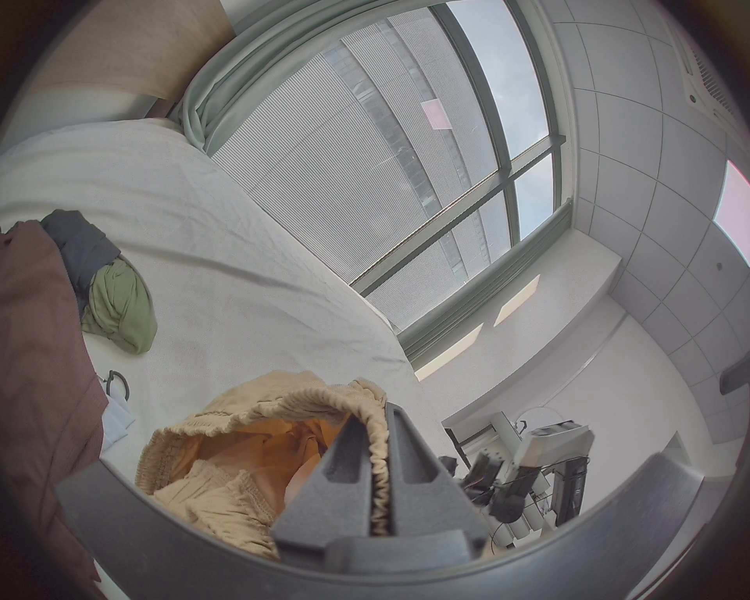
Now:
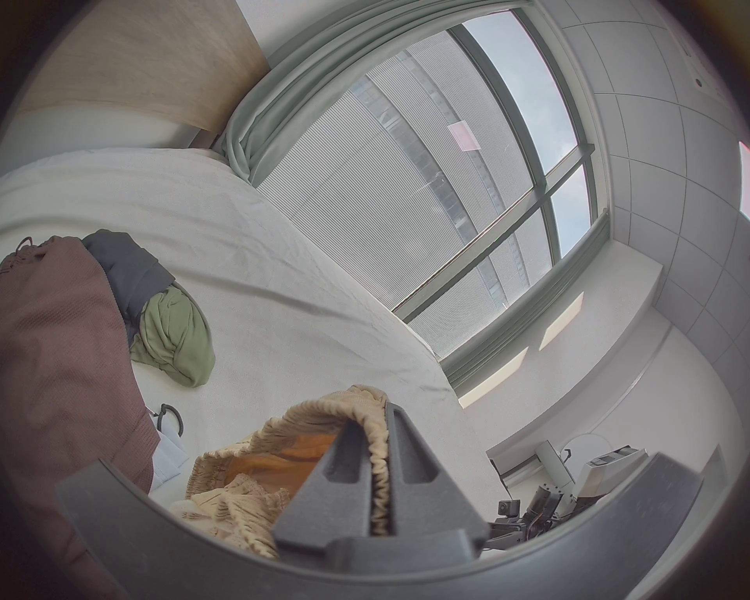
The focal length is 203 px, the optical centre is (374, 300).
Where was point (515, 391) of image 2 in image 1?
[470, 364]
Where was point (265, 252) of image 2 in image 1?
[213, 222]
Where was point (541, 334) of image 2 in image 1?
[496, 311]
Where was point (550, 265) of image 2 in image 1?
[509, 246]
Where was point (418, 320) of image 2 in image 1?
[376, 294]
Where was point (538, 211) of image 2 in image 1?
[500, 193]
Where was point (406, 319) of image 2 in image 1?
[363, 292]
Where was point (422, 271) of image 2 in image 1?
[380, 245]
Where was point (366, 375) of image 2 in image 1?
[313, 344]
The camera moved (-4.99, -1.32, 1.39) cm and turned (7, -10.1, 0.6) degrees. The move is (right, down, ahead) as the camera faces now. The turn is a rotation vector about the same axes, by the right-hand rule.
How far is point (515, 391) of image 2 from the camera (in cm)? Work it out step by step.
In image 1: (470, 364)
Lens distortion: too large to triangulate
Depth ≈ 162.1 cm
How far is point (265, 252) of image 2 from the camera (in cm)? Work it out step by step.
In image 1: (213, 222)
Lens distortion: too large to triangulate
Depth ≈ 55.6 cm
